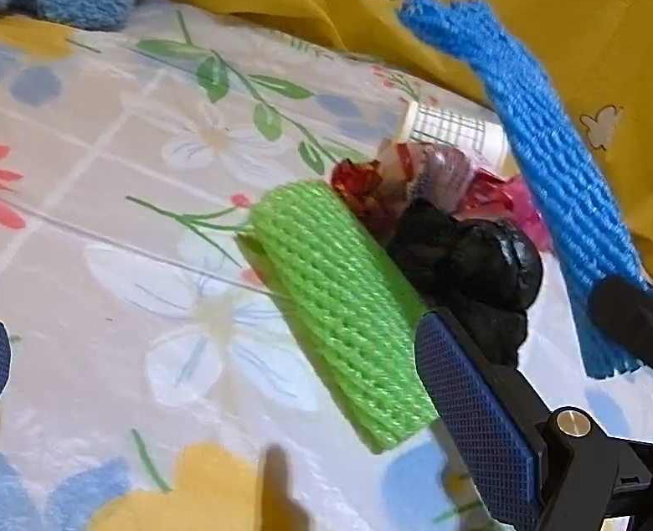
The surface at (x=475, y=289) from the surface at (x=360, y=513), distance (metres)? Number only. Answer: 0.126
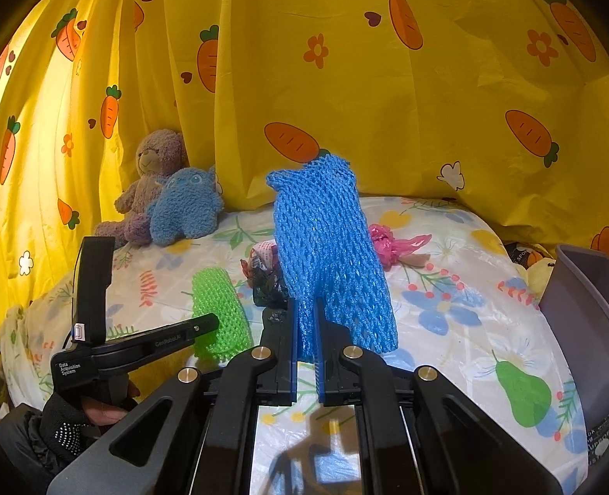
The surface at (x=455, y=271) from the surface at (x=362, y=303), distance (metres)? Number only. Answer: 0.228
